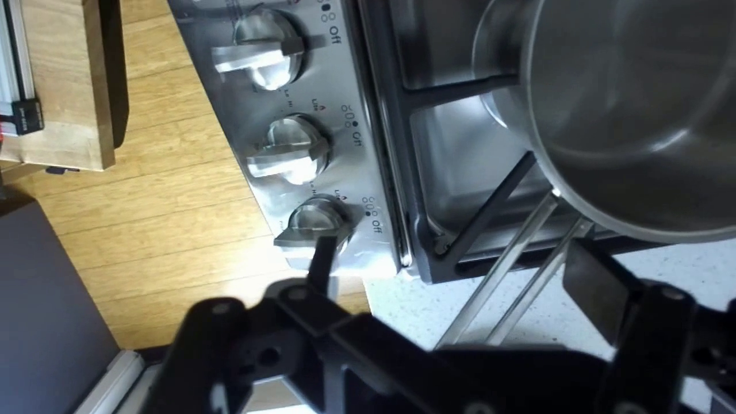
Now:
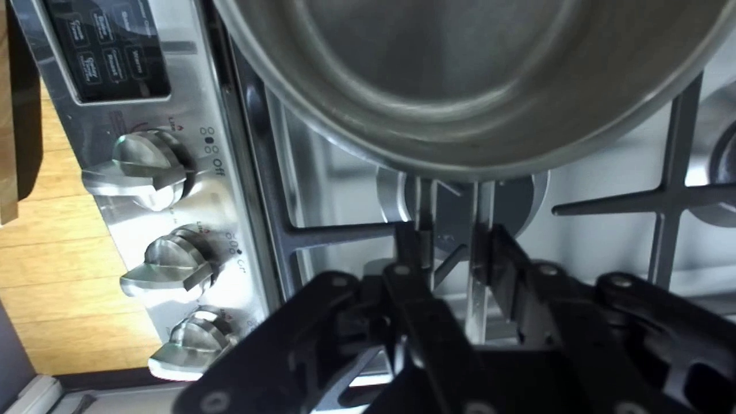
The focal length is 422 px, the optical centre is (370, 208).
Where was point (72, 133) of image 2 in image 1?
[187, 31]
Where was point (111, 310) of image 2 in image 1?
[181, 285]
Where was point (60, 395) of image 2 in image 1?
[142, 368]
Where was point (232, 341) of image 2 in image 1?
[347, 222]
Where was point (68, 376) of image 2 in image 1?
[148, 350]
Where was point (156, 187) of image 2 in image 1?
[282, 52]
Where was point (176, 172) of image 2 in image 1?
[294, 44]
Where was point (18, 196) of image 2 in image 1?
[114, 145]
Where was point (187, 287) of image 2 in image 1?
[312, 157]
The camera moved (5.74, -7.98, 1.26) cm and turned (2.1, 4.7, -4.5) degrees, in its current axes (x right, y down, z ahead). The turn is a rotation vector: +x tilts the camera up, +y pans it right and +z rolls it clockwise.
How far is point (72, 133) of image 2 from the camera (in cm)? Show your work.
Same point in image 1: (187, 31)
Lens distortion: small
Without the rotation = (187, 31) rotated by (-2.1, -4.7, 4.5) degrees = (162, 27)
Shift in y = 27 − 133 = -106 px
Pixels from centre = 27 − 208 = -181 px
Depth = (focal length × move down − pixels from centre × move ahead) ÷ shift = (422 × (-7.98) − (-181) × 1.26) ÷ (-106) = (-3367.56 − (-228.06)) ÷ (-106) = -3139.5 ÷ (-106) = 29.6 cm
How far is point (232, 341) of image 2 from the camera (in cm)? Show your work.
Same point in image 1: (347, 222)
Lens distortion: small
Without the rotation = (347, 222) rotated by (-2.1, -4.7, 4.5) degrees = (310, 234)
Shift in y = 234 − 341 = -107 px
Pixels from centre = 234 − 208 = 26 px
Depth = (focal length × move down − pixels from centre × move ahead) ÷ shift = (422 × (-7.98) − 26 × 1.26) ÷ (-107) = (-3367.56 − 32.76) ÷ (-107) = -3400.32 ÷ (-107) = 31.8 cm
